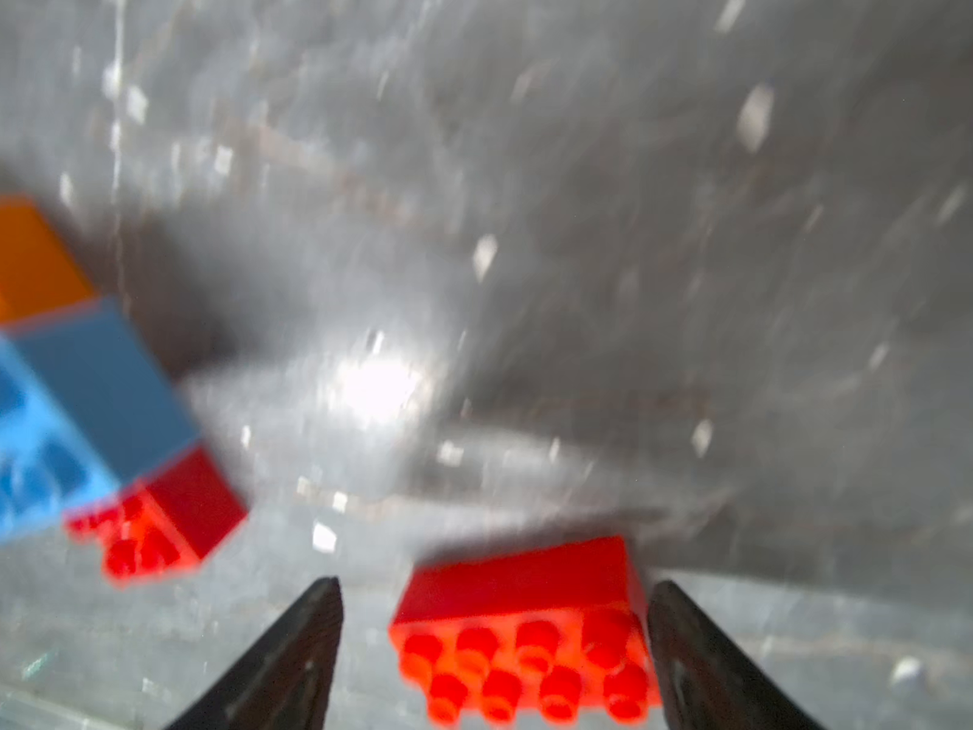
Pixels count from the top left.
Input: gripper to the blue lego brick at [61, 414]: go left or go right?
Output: Left for the blue lego brick at [61, 414].
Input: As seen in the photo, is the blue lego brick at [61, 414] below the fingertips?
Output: No.
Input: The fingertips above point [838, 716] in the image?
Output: Yes.
